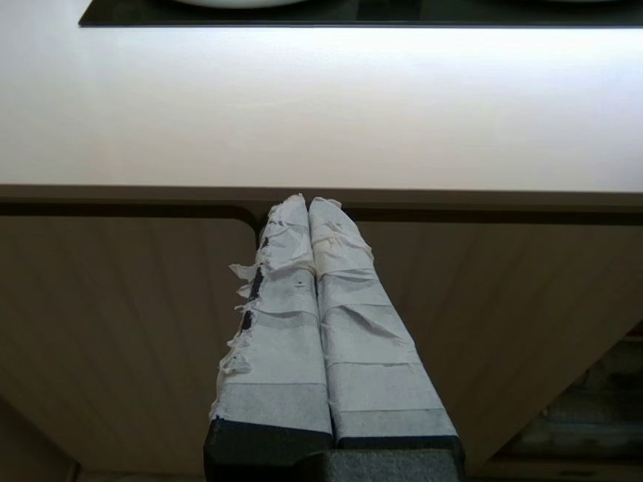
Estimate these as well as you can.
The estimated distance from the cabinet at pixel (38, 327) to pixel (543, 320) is 58.3 cm.
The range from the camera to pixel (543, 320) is 55.4 cm.
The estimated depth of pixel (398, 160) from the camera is 42.5 cm.
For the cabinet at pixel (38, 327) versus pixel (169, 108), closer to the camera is pixel (169, 108).
